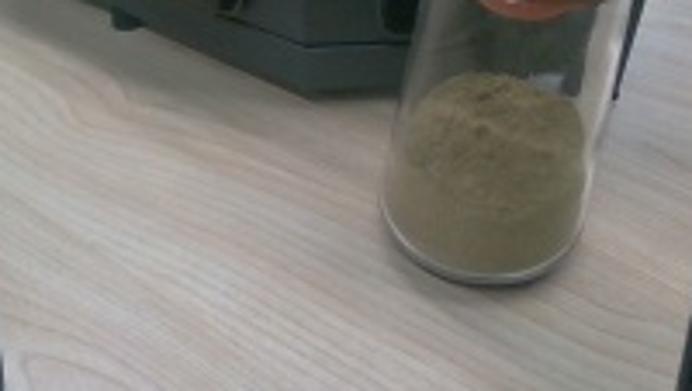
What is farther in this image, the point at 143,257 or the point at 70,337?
the point at 143,257

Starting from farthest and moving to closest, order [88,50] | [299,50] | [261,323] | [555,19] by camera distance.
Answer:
[88,50], [299,50], [261,323], [555,19]

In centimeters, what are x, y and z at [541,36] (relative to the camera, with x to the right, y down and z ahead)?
(6.1, -5.1, 24.7)

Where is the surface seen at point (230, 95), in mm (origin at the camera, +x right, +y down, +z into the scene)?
(-63, -54, 403)

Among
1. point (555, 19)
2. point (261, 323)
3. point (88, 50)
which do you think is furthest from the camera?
point (88, 50)

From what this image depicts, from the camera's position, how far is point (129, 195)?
0.332 meters

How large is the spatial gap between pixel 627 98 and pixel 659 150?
0.154 feet

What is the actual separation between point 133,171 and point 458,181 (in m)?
0.158

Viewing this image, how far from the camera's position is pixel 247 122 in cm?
38.3

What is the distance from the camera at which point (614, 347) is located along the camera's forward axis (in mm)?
276

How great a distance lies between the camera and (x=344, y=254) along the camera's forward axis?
1.012ft

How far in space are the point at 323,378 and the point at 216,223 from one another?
0.093m

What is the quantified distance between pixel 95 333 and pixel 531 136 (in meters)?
0.169

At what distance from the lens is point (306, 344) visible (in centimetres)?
27.0

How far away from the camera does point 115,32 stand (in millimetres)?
458

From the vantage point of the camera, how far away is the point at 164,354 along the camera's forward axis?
262 millimetres

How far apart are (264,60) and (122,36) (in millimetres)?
111

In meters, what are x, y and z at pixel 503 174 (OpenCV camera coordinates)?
(0.053, -0.007, 0.265)

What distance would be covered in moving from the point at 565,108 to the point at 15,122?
26.9 cm

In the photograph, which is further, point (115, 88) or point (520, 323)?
point (115, 88)

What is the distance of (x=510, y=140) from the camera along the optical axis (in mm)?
261

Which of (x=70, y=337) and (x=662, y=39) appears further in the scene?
(x=662, y=39)

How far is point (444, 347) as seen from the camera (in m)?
0.272
